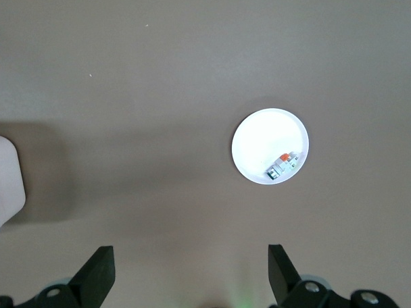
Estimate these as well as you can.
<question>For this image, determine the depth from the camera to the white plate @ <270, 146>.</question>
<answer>63.1cm.</answer>
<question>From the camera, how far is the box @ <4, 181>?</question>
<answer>55.4cm.</answer>
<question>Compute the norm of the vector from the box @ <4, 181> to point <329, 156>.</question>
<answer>74.4cm.</answer>
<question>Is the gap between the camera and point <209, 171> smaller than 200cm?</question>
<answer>Yes.</answer>
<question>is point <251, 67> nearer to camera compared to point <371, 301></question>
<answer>No.</answer>
